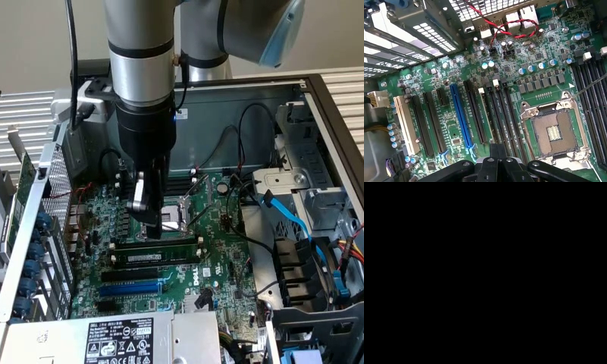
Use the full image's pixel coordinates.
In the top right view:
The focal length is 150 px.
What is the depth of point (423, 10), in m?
0.10
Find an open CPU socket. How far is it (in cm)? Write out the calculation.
Pixel: (552, 131)
Opposite edges: (527, 142), (584, 128)
Size in pixels = √((584 - 527)² + (142 - 128)²) = 59 px
True size ≈ 7.8 cm
Distance from the camera = focal length × true size / size in pixels = 150 × 7.8 / 59 = 19.8 cm
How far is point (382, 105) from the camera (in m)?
0.21
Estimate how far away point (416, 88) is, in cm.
22.2
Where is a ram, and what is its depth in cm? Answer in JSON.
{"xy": [486, 114], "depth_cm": 20.2}
